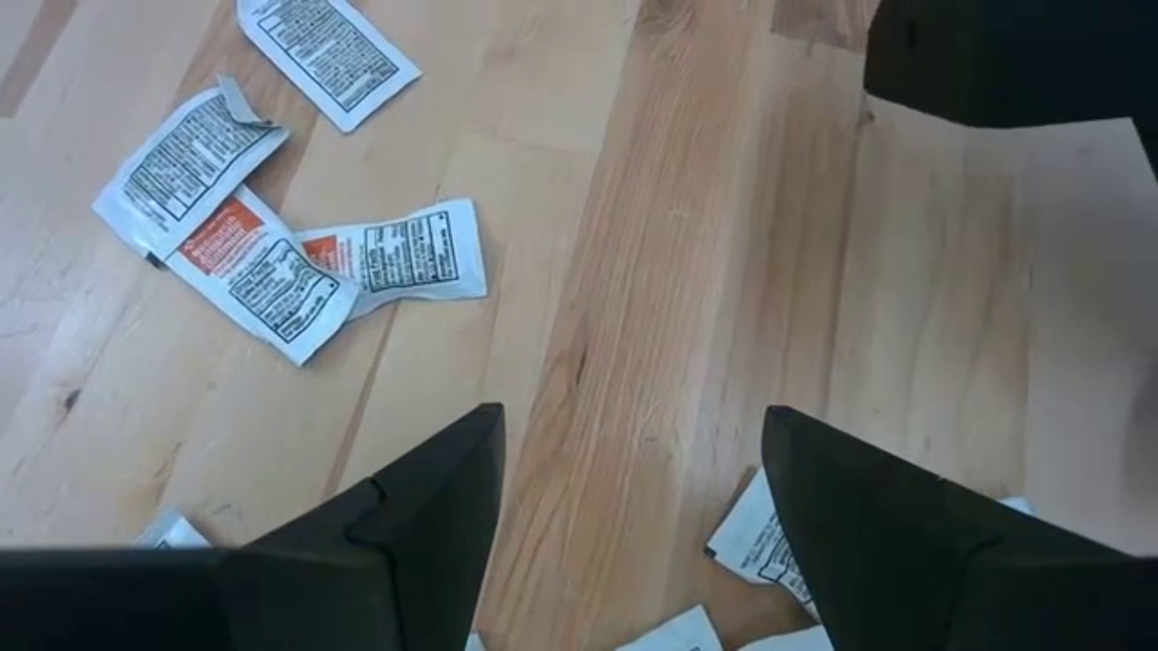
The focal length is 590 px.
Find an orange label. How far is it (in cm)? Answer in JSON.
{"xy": [236, 223], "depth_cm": 16.6}
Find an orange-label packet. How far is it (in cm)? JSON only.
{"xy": [243, 261], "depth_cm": 16.2}
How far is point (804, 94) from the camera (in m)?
0.18
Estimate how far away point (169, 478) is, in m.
0.15
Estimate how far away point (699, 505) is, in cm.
15.0
